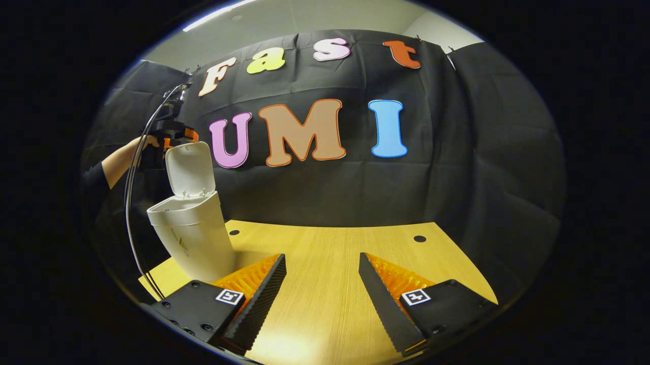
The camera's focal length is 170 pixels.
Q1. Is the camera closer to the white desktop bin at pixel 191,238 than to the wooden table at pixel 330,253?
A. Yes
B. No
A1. A. Yes

